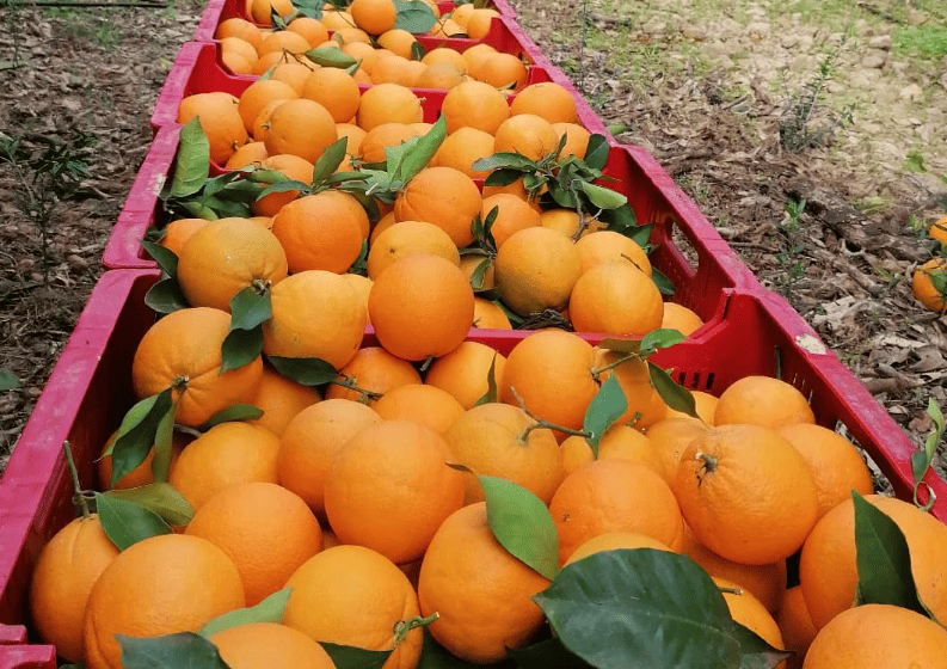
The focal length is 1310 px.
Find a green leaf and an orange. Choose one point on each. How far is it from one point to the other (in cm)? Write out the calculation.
Green leaf: pixel (883, 560), depth ~ 67.8 cm
Orange: pixel (478, 590), depth ~ 69.9 cm
Difference in the image plane ~ 21.0 cm
Depth difference = 69.9 - 67.8 = 2.1 cm
Distance = sqrt(difference in the image plane**2 + depth difference**2) = sqrt(21.0**2 + 2.1**2) = 21.1 cm
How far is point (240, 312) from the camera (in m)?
0.898
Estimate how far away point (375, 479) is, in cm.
75.0
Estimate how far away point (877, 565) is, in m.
0.679
